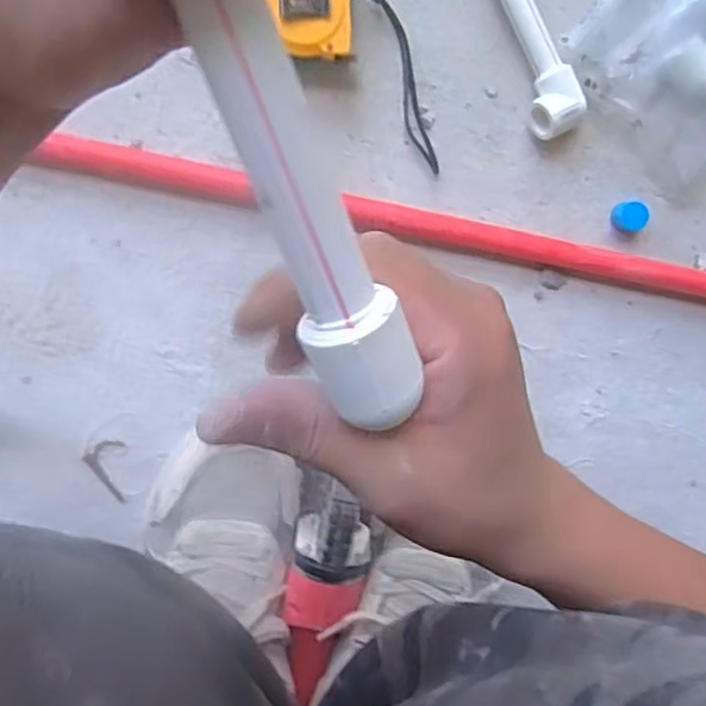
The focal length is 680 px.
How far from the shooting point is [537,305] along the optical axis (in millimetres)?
523

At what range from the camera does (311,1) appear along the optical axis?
446mm

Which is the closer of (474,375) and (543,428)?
(474,375)

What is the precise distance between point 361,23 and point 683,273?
30.7cm

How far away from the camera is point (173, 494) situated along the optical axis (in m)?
0.495

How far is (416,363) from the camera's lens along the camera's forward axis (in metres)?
0.202

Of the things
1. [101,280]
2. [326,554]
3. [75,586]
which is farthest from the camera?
[101,280]

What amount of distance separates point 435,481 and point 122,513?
393 mm

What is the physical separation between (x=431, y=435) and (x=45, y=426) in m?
0.412

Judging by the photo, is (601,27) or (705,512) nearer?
(601,27)

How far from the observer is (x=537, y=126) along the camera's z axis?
0.494 meters

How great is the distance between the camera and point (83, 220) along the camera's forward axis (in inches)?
20.08

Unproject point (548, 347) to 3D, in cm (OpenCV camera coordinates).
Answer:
(15.5, -0.5, 52.9)

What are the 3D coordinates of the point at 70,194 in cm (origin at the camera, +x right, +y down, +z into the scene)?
(-20.4, -11.6, 50.8)

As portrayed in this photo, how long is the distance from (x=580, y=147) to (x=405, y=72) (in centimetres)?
14.5

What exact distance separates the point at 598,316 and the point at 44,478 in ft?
1.449

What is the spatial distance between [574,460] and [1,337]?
1.460 ft

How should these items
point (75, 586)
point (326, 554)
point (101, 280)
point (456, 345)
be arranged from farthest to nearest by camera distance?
point (101, 280)
point (326, 554)
point (456, 345)
point (75, 586)

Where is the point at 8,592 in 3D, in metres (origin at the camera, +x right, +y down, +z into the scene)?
(-0.059, 0.041, 0.128)

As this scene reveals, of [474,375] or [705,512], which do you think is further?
[705,512]

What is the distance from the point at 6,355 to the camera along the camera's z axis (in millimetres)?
529

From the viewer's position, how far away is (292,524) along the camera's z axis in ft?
1.627

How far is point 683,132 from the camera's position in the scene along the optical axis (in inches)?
19.23
